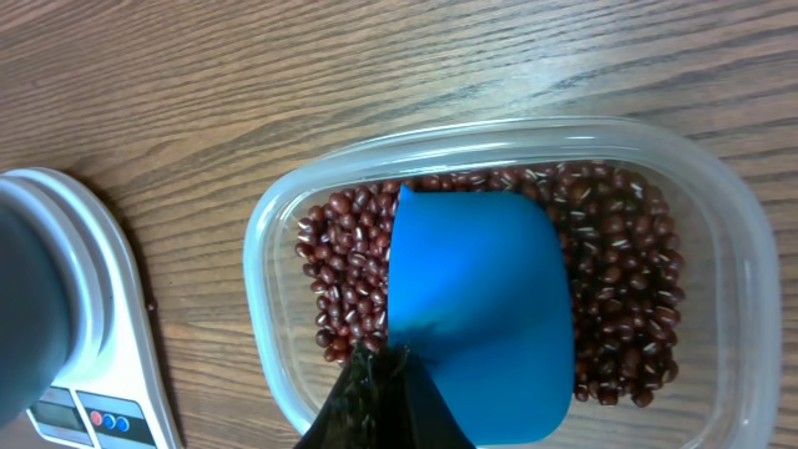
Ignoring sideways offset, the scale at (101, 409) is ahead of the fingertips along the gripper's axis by 0.14 metres.
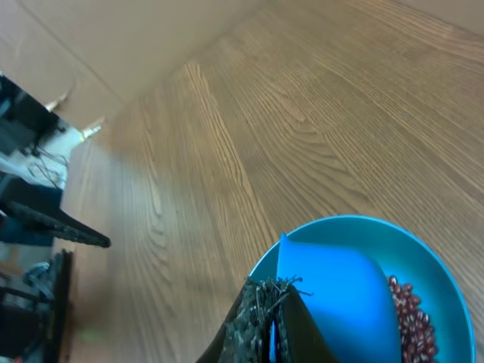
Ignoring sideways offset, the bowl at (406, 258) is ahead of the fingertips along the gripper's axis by 0.13 metres.
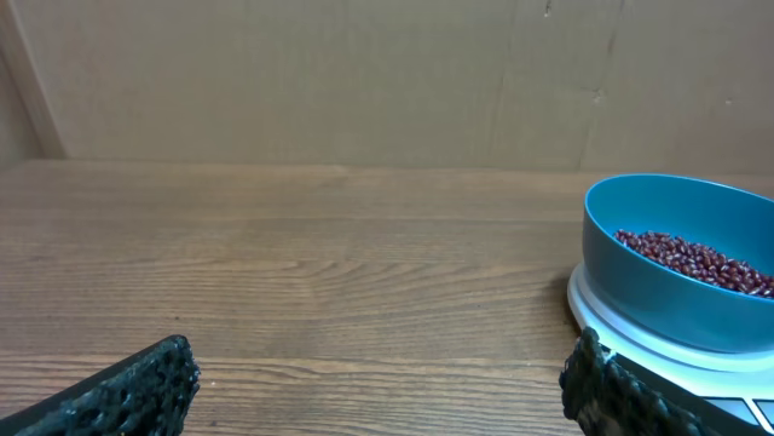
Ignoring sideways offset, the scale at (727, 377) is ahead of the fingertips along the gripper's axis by 0.12 metres.
